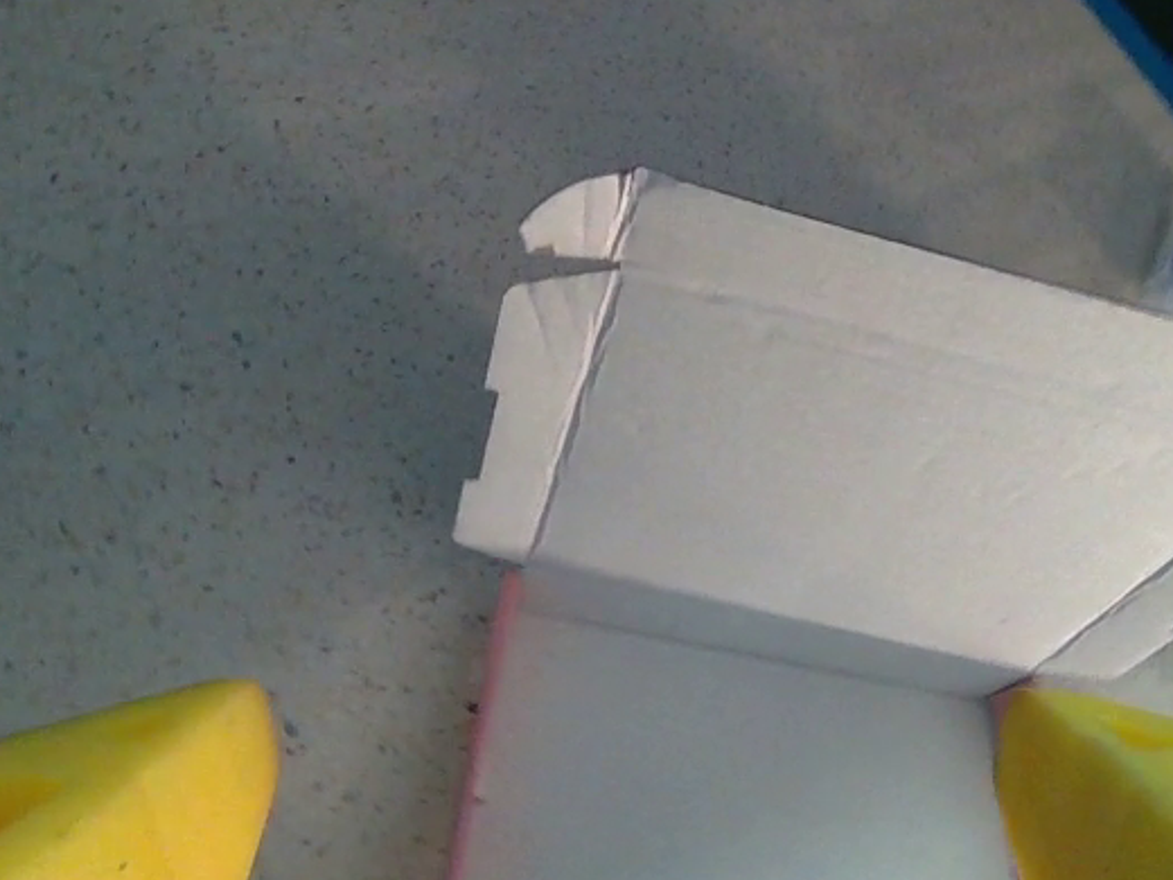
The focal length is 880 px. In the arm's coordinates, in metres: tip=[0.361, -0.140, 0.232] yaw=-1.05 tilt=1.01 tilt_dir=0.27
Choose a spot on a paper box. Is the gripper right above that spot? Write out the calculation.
Paper box: at (824, 481)
Where the gripper would land: (375, 828)
Error right in the image ≈ 0.097 m
Error up in the image ≈ 0.085 m
Image right, in the arm's axes = (cos(yaw), sin(yaw)) = (cos(-1.05), sin(-1.05)) = (0.498, -0.867)
Image up, in the arm's axes = (-sin(yaw), cos(yaw)) = (0.867, 0.498)
Move = error right · image right + error up · image up = 0.097 · (0.498, -0.867) + 0.085 · (0.867, 0.498) = (0.122, -0.042) m
Goal = tip + move = (0.361, -0.140) + (0.122, -0.042) = (0.483, -0.182) m
Length of the move = √(0.122² + (-0.042)²) = 0.129 m
Lined up (within 0.02 m)? 0.129 ≥ 0.02, so no
